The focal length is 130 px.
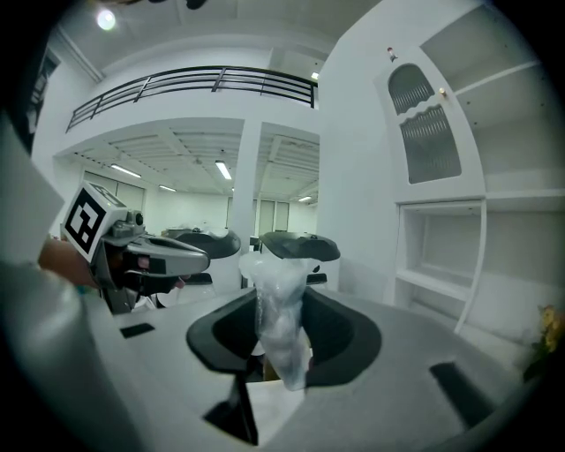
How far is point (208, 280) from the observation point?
619 millimetres

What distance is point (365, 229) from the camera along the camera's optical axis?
2.800ft

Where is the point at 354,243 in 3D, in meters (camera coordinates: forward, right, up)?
(0.947, 0.548, -0.169)

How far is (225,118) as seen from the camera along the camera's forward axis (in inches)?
53.10

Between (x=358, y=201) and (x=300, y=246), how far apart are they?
23.54 inches

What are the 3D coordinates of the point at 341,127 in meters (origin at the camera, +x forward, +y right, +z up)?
(1.151, 0.602, 0.978)

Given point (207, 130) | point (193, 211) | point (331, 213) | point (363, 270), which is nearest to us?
point (363, 270)

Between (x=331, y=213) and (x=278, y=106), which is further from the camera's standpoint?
(x=278, y=106)

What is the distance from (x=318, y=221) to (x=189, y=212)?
629.6 cm

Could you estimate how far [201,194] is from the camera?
5.636 meters

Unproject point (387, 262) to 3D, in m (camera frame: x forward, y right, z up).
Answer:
(0.636, 0.607, -0.240)

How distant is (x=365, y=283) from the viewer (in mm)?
770

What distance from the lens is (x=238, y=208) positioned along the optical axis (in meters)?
1.424

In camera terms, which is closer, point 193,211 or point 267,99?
point 267,99

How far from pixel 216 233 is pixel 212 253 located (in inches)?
5.89

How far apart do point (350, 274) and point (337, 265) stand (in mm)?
263

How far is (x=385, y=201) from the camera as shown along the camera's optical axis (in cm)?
69.6

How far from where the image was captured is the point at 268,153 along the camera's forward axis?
2.689m

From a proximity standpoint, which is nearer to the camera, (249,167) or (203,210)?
(249,167)

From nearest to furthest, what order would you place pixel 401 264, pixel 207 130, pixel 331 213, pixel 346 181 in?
pixel 401 264 < pixel 346 181 < pixel 331 213 < pixel 207 130

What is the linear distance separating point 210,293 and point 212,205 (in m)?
6.062

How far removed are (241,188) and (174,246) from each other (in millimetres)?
1358

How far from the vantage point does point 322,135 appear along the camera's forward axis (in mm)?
1571
